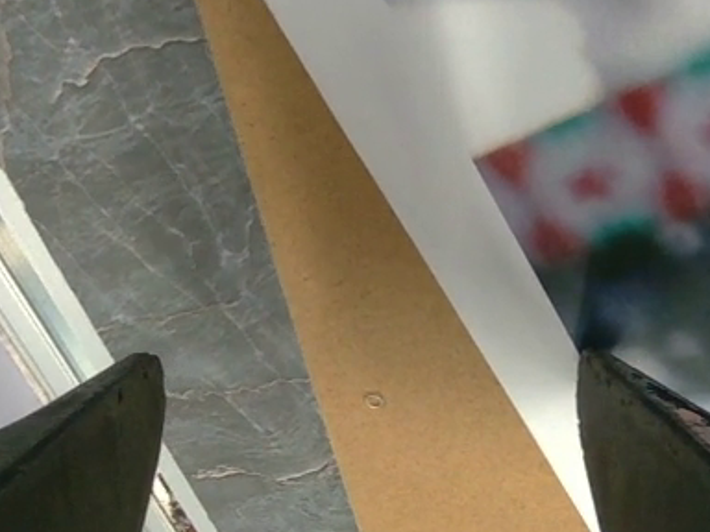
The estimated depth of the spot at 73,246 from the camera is 17 cm.
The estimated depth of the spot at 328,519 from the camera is 20 cm.
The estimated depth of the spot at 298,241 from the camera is 15 cm.
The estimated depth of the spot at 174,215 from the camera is 16 cm.
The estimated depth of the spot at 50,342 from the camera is 24 cm.
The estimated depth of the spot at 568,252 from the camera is 14 cm.
